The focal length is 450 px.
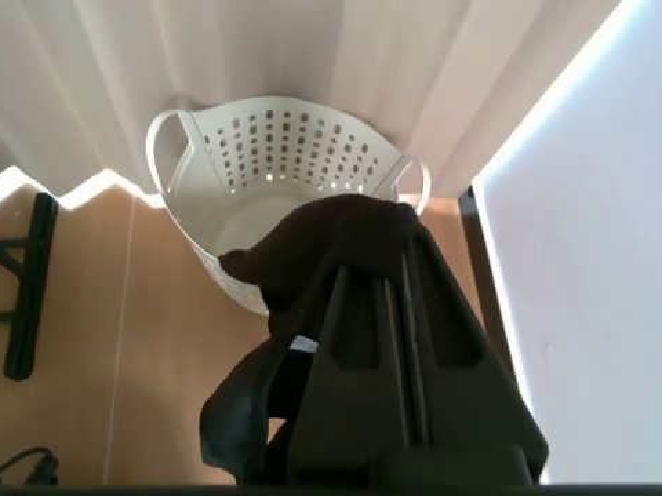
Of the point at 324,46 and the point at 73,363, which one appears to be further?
the point at 73,363

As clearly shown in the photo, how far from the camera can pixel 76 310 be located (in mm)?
981

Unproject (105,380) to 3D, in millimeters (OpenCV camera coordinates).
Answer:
(-454, 269, 930)

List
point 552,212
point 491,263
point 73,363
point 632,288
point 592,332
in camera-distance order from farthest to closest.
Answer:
point 491,263 → point 73,363 → point 552,212 → point 592,332 → point 632,288

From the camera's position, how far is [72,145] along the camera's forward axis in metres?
0.973

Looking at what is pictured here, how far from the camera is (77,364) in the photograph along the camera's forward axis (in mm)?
936

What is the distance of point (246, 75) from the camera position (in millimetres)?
805

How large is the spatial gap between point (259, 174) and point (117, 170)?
32.5 centimetres

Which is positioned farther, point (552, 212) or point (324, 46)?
point (552, 212)

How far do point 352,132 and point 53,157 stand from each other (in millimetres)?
624

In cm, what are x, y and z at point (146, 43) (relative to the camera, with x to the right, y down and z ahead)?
(-29.2, -32.7, 72.9)

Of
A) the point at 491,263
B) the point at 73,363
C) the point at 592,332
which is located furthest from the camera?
the point at 491,263

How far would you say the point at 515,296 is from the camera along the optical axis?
960 millimetres

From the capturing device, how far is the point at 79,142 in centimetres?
98.0

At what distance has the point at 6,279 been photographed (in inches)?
38.83

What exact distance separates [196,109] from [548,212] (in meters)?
0.709

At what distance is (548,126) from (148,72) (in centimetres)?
73.1

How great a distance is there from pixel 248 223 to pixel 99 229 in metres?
0.338

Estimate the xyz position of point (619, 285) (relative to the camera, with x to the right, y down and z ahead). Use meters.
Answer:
(0.452, 0.059, 0.675)

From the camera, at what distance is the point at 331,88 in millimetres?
843

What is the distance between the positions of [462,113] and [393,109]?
0.139 metres

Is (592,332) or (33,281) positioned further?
(33,281)

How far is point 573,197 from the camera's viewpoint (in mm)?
775
